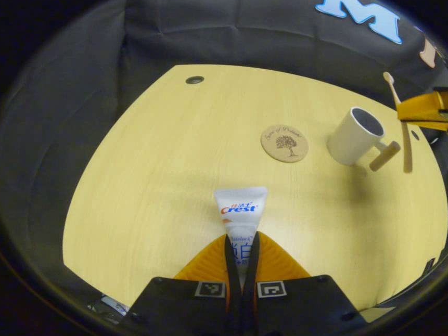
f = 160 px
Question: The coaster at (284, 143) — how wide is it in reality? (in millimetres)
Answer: 98 millimetres

